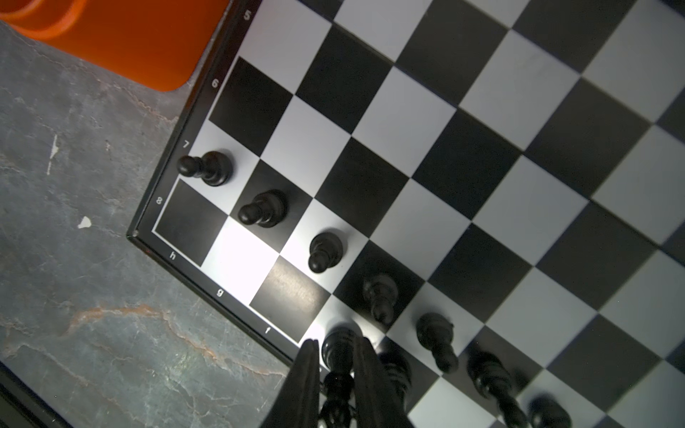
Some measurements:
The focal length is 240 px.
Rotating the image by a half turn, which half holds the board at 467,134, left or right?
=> left
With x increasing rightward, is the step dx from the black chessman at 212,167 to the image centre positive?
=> yes
